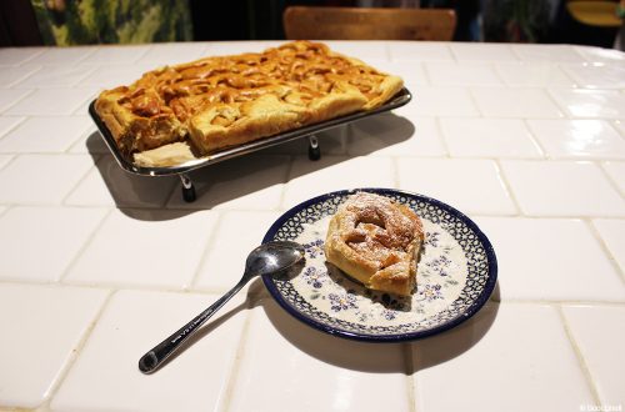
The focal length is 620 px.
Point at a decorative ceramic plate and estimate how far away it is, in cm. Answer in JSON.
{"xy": [380, 311], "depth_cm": 50.0}
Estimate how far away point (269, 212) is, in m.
0.656
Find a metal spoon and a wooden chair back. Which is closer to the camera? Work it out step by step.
Metal spoon: pixel (253, 269), depth: about 53.3 cm
Wooden chair back: pixel (368, 24), depth: about 121.4 cm
Compare the depths: 53.3 < 121.4
Closer: metal spoon
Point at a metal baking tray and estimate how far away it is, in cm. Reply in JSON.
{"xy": [241, 147], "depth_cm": 67.2}
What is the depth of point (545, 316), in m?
0.525
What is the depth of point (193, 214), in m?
0.658
